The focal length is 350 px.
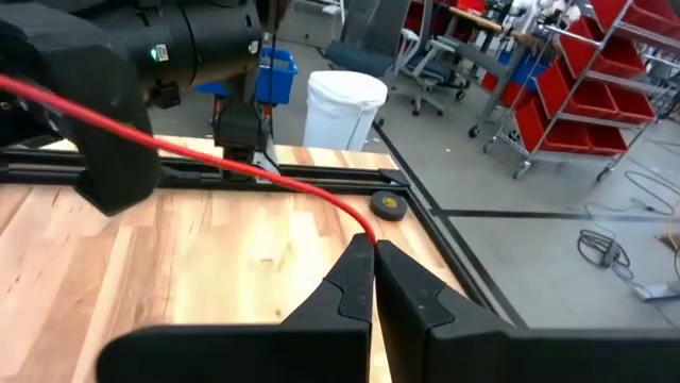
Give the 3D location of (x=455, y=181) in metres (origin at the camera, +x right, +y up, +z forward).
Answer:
(0.851, 0.087, 2.578)

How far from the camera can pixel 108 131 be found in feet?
0.301

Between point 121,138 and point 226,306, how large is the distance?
40.2 centimetres

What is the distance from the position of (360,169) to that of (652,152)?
5542 millimetres

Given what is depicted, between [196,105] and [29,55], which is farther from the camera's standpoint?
[196,105]

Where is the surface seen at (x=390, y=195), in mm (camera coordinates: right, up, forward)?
(104, -5, 738)

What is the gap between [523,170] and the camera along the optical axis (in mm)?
2855

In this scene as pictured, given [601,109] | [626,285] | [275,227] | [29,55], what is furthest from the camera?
[601,109]

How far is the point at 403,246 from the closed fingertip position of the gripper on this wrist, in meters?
0.547

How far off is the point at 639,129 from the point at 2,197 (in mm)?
4148

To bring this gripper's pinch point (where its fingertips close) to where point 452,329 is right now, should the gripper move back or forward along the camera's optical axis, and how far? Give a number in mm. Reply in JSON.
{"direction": "back", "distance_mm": 53}

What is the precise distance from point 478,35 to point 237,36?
4.252m

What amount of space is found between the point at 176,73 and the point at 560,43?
319.4 cm

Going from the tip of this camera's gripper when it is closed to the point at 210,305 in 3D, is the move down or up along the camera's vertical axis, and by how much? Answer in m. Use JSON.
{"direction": "down", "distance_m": 0.128}

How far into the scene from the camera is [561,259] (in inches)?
83.35

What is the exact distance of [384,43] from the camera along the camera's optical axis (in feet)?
9.215

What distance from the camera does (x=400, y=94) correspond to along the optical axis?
3.735 meters

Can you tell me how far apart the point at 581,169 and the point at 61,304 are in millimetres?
4138

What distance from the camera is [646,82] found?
2742 mm

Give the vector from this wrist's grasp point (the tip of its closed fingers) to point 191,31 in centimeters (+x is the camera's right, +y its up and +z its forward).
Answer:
(-8.2, 9.6, 5.4)

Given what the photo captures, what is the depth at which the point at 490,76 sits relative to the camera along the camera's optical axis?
342.7cm

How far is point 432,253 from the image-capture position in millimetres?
645

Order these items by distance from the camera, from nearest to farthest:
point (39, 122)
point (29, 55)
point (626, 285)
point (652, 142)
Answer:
point (29, 55) → point (39, 122) → point (626, 285) → point (652, 142)

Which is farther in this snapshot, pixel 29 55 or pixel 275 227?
pixel 275 227

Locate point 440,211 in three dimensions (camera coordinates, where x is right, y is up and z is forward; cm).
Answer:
(63.3, -11.6, 220.6)

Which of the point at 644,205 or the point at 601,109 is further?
the point at 644,205

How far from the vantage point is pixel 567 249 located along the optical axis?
7.301ft
